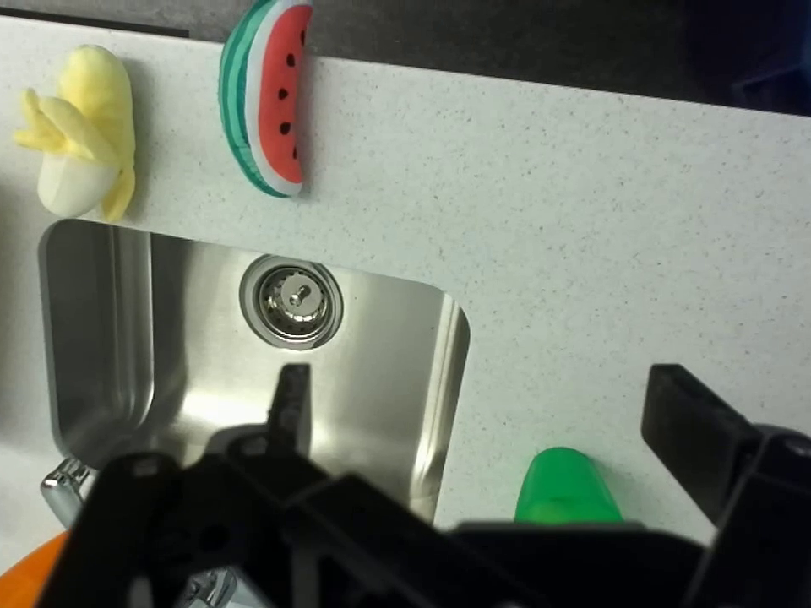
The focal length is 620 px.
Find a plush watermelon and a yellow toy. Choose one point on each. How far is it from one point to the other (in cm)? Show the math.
Plush watermelon: pixel (264, 47), depth ≈ 39.2 cm
Yellow toy: pixel (80, 127), depth ≈ 41.7 cm
Difference across the image ≈ 13.4 cm
Depth difference = 41.7 - 39.2 = 2.5 cm
Straight-line distance = √(difference across the image² + depth difference²) = √(13.4² + 2.5²) = 13.6 cm
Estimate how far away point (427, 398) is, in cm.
66.0
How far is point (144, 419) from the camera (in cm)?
71.8
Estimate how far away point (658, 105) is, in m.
0.391
